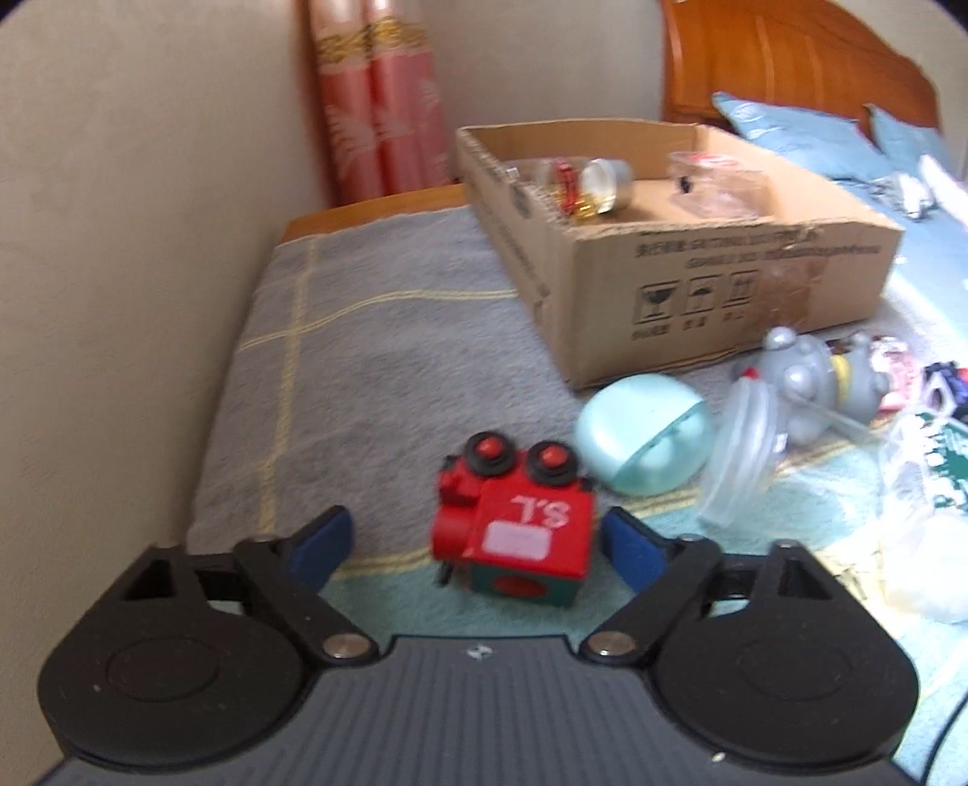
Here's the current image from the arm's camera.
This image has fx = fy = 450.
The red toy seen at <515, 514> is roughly 1.8 inches across.
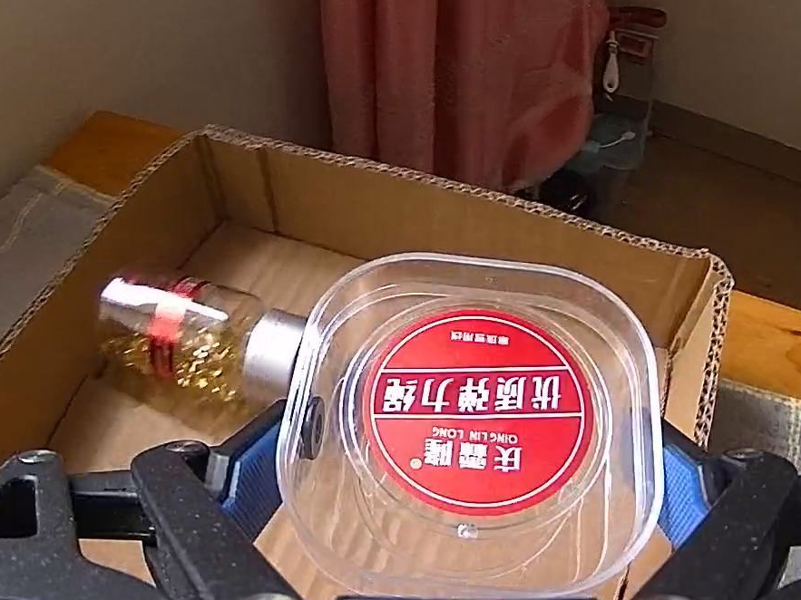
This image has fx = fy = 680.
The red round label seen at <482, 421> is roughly 1.6 inches across.
